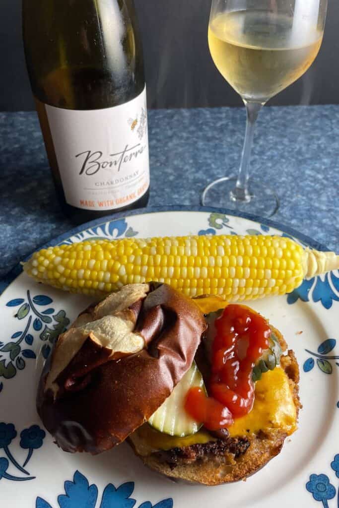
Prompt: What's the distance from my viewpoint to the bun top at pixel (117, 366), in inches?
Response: 14.1

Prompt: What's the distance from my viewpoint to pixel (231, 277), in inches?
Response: 18.2

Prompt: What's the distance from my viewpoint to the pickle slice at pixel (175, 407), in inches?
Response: 14.8

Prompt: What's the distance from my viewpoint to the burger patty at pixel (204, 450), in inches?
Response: 14.9

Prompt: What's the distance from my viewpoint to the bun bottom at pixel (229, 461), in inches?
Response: 15.0

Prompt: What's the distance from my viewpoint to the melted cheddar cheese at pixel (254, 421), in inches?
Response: 15.1

